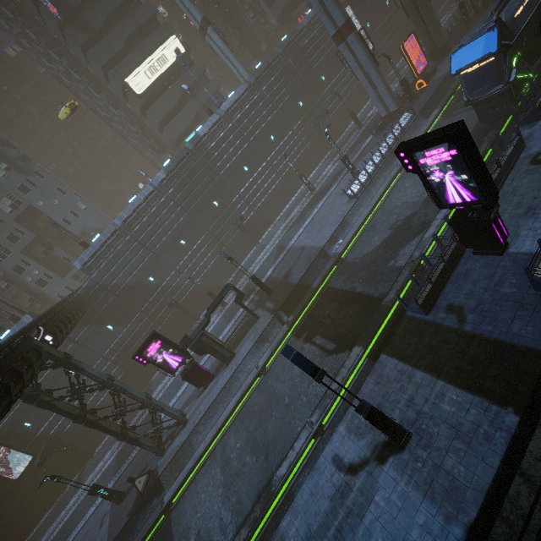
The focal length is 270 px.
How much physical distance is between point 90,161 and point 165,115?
3058 cm

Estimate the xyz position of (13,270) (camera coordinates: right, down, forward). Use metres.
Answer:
(-34.61, -0.06, 36.38)

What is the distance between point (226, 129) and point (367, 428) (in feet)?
109

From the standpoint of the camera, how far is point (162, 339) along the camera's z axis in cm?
1966

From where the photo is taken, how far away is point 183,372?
815 inches

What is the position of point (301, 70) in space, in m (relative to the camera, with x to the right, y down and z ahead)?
(4.11, -26.65, 36.06)

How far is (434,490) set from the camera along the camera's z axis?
8.12 metres

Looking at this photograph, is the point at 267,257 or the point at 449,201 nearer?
the point at 449,201

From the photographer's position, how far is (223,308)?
29562mm

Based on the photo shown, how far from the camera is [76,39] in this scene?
3481 centimetres

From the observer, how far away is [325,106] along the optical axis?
38.2m

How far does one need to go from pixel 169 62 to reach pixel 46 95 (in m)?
35.1

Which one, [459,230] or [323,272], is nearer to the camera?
[459,230]

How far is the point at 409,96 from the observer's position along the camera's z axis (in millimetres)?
28312

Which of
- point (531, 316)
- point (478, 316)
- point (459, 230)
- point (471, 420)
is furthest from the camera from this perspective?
point (459, 230)

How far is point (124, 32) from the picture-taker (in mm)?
36938

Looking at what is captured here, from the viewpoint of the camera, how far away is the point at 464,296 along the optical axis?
11.2 m

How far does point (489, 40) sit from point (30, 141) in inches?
3017

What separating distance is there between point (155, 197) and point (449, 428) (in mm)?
31491

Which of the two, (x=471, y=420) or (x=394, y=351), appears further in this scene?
(x=394, y=351)

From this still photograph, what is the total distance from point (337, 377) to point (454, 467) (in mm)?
5930

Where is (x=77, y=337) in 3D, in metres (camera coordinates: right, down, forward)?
(-20.04, 6.97, 28.06)

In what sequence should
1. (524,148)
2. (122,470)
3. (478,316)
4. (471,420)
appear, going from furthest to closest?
1. (122,470)
2. (524,148)
3. (478,316)
4. (471,420)
